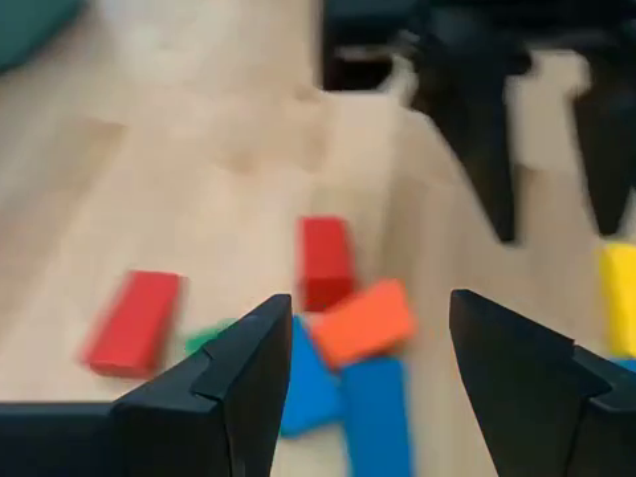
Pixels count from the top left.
**Which is nearer to us in this shot, the spot at pixel x=386, y=433 or the spot at pixel x=241, y=44?**
spot at pixel x=386, y=433

**Find which of the spot at pixel x=227, y=302 and the spot at pixel x=376, y=146 lies farther from the camera.**
spot at pixel x=376, y=146

**Tell me the distance from the viewpoint to the spot at pixel x=361, y=277. (Unit: centimetres) Leave out the unit.**
25.5

**I want to know how far the spot at pixel x=623, y=207 is from the camera. (Unit: centimetres) Leave out the unit.**
16.4

**The spot at pixel x=154, y=369 — depth in centimetres? Leave out the unit.**
21.1

